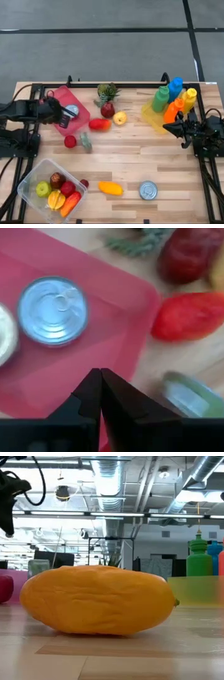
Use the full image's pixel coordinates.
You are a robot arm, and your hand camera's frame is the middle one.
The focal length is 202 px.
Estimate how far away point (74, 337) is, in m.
0.241
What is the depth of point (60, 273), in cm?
27.8
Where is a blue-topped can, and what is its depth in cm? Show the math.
Pixel: (53, 310)
Endpoints: (17, 311), (87, 311)
Size in pixels = 87 - 17 = 70 px
Real size ≈ 8.2 cm
Distance from the camera = focal length · real size / size in pixels = 202 · 8.2 / 70 = 23.7 cm
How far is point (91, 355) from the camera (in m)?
0.270
